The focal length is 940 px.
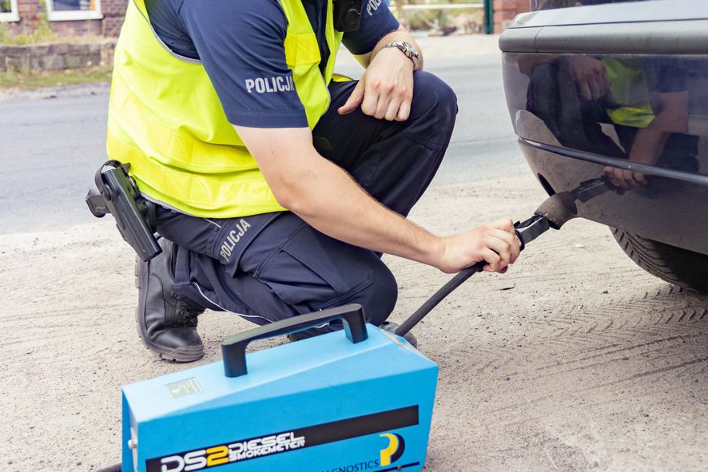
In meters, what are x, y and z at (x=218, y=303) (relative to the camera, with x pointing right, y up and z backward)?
(-0.35, -0.17, -2.44)

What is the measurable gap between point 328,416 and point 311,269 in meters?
0.62

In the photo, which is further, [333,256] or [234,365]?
[333,256]

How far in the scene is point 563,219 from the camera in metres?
2.14

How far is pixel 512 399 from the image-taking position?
2.14 meters

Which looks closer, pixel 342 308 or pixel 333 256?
pixel 342 308

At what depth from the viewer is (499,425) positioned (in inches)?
79.2

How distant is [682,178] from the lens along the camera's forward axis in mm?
1641

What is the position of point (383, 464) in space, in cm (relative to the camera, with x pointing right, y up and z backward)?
(6, -43, -175)

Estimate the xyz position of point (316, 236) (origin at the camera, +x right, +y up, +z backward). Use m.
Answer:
(-0.09, 0.00, -2.27)

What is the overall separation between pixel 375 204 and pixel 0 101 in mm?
9247

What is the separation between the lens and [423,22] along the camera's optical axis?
24.7 metres

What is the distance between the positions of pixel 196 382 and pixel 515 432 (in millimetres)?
709

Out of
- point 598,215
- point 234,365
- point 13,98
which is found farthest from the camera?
point 13,98

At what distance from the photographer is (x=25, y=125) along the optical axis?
7.93 m

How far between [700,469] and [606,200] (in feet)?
1.84

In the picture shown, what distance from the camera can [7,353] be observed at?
266 cm

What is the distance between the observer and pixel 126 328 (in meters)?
2.82

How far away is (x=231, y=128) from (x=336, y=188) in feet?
1.23

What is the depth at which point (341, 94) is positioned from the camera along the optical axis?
260 cm

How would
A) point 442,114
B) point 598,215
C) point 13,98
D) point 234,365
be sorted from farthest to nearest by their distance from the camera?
point 13,98 > point 442,114 > point 598,215 > point 234,365

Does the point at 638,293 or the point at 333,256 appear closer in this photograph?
the point at 333,256

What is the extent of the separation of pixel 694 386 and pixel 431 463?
2.23 feet
